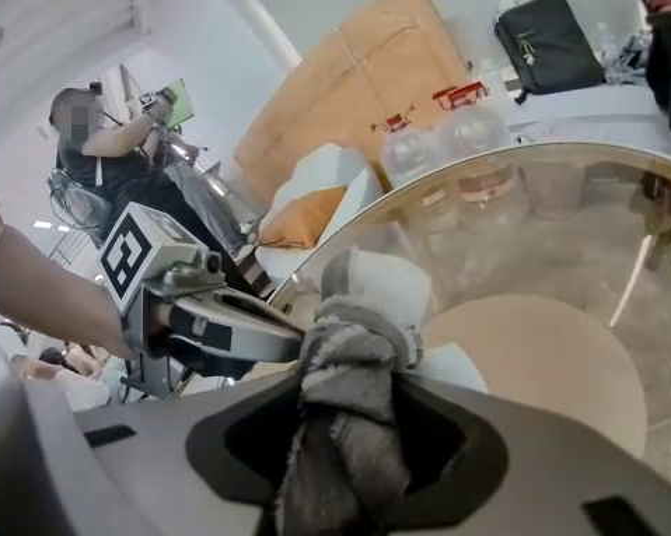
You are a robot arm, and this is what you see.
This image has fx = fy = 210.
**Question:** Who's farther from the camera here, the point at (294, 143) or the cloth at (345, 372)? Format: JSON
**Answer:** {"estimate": "point at (294, 143)"}

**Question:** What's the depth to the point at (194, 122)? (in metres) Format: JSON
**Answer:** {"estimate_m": 2.030}

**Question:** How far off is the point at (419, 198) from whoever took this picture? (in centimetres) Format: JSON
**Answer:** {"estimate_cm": 33.9}

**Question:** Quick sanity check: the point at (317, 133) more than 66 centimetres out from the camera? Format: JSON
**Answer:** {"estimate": true}

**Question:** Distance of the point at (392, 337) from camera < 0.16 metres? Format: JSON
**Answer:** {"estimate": true}

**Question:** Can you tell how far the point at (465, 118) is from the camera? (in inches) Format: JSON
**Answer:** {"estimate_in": 21.0}

